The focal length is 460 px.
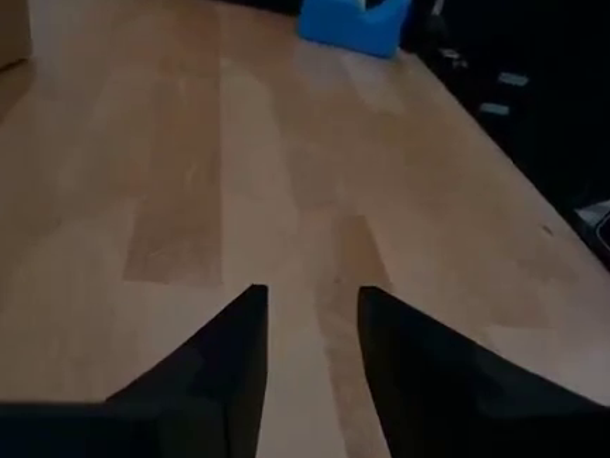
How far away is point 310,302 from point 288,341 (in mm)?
26

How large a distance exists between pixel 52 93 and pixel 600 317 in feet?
1.18

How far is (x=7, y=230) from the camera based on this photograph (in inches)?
7.52

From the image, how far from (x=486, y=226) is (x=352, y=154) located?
0.330ft

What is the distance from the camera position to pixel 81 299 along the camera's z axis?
0.18 metres

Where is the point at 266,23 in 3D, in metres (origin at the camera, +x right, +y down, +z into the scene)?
(-0.044, -0.236, 0.517)

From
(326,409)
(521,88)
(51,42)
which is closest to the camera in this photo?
(326,409)

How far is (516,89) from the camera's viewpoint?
1.965ft

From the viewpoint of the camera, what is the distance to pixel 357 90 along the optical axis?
0.42 meters

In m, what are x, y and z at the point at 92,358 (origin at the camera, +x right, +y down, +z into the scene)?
(-0.077, 0.047, 0.158)

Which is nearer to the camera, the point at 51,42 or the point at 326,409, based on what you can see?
the point at 326,409

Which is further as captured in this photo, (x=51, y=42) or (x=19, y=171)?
(x=51, y=42)

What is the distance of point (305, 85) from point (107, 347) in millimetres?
302

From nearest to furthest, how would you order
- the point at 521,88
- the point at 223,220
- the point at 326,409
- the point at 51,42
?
the point at 326,409 → the point at 223,220 → the point at 51,42 → the point at 521,88

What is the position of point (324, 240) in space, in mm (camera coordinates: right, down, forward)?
(10, 6, 247)

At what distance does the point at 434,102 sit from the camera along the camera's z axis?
1.457ft

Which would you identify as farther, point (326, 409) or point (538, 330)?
point (538, 330)

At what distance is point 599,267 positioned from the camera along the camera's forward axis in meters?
0.30

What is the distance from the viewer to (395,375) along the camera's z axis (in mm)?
83

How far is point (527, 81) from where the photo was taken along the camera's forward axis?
595mm

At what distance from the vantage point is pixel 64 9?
40.4cm

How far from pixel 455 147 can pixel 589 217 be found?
4.28 inches
